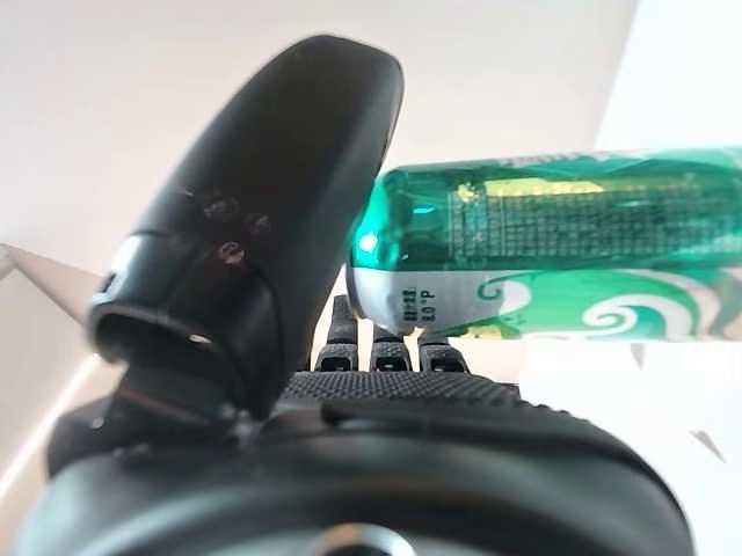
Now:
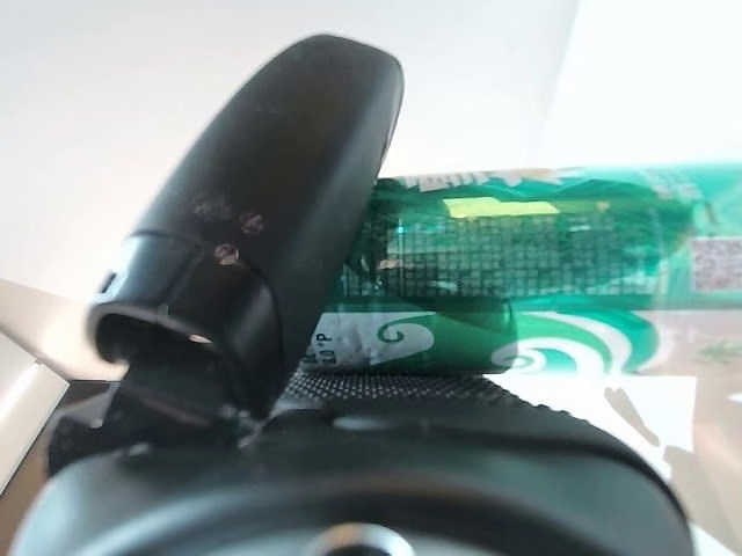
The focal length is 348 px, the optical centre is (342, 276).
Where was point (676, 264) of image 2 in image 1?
out of view
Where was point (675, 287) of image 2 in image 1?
out of view
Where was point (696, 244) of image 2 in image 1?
out of view
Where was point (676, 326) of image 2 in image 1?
out of view
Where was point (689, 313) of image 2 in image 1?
out of view
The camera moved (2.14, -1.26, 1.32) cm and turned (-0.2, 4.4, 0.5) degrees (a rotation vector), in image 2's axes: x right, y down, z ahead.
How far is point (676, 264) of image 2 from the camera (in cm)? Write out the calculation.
Same point in image 1: out of view, so can't triangulate
Estimated depth: about 7.7 cm
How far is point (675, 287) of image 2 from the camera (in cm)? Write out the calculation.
Same point in image 1: out of view, so can't triangulate
Estimated depth: about 7.7 cm
